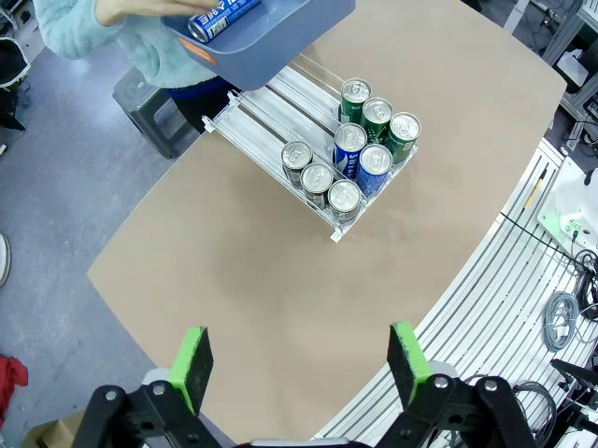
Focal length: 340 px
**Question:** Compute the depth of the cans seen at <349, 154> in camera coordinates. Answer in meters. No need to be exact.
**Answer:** 0.52 meters.

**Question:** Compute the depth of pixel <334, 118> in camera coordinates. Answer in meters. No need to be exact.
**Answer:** 0.67 meters.

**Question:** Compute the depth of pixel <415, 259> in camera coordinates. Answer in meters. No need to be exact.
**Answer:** 0.61 meters.

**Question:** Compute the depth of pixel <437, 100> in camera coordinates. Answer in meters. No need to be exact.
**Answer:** 0.67 meters.

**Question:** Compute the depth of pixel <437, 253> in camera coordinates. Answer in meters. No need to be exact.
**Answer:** 0.61 meters.

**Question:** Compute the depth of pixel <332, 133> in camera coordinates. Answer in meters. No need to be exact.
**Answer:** 0.67 meters.

